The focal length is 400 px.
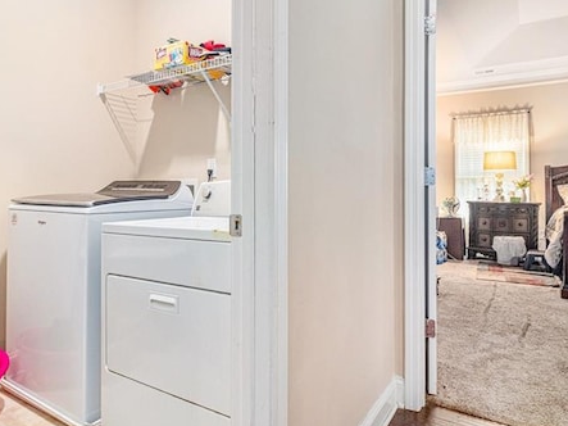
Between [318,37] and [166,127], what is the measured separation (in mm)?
1663

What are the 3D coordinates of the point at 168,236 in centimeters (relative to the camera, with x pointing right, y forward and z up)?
(-37, 127, -7)

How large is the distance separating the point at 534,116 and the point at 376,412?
17.9 ft

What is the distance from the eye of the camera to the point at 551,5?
3.90 metres

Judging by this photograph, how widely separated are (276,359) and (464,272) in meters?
4.51

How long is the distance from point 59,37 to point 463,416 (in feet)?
9.46

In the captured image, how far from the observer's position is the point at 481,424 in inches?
70.3

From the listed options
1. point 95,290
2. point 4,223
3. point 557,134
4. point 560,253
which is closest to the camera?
point 95,290

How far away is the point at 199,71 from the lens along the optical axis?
2.10 metres

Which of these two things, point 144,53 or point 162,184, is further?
point 144,53

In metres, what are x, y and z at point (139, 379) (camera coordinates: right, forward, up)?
(-0.50, 1.38, -0.57)

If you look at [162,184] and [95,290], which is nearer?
[95,290]

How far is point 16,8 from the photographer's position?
205cm

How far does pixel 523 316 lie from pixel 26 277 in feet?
11.1

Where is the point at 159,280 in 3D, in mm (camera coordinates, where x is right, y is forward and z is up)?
(-408, 1299, -218)

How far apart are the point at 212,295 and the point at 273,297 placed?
0.79 ft

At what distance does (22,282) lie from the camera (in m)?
1.81

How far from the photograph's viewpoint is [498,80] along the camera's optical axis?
5564mm

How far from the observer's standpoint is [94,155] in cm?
250

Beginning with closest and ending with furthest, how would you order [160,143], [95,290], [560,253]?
1. [95,290]
2. [160,143]
3. [560,253]

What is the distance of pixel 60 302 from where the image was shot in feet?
5.34

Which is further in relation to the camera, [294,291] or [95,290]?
[95,290]

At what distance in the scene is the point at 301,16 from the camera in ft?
3.58
